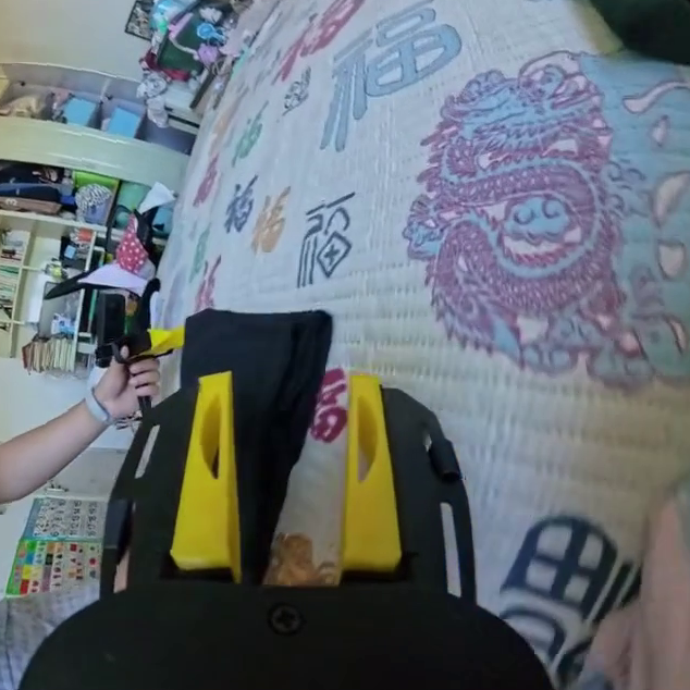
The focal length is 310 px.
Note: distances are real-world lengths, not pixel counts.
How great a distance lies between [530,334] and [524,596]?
0.090 metres

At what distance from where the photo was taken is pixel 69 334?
1719mm

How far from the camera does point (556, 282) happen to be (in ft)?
0.305

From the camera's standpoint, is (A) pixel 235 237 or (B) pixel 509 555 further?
(A) pixel 235 237

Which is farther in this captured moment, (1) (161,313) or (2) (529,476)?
(1) (161,313)

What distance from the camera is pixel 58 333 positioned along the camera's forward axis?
5.573 ft

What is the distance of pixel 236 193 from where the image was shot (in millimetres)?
333

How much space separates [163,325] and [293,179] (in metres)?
0.488

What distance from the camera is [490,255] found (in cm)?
11.1

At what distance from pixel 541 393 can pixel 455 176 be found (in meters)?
0.098

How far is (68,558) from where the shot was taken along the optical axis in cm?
88.7

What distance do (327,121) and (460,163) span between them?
0.146m

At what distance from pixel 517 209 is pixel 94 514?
2321 millimetres

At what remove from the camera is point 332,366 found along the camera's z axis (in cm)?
16.6

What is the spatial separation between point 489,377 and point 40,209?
2616mm

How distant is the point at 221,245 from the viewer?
0.336 m

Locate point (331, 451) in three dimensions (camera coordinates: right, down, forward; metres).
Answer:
(-0.006, 0.055, 0.154)

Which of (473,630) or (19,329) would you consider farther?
(19,329)

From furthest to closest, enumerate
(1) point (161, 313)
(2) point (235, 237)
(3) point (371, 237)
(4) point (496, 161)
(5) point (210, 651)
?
1. (1) point (161, 313)
2. (2) point (235, 237)
3. (3) point (371, 237)
4. (4) point (496, 161)
5. (5) point (210, 651)

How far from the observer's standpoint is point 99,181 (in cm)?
159.1

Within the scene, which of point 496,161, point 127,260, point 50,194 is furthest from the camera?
point 50,194

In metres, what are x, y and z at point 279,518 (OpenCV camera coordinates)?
(-0.041, 0.113, 0.176)

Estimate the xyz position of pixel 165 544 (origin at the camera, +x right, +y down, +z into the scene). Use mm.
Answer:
(-39, 44, 51)
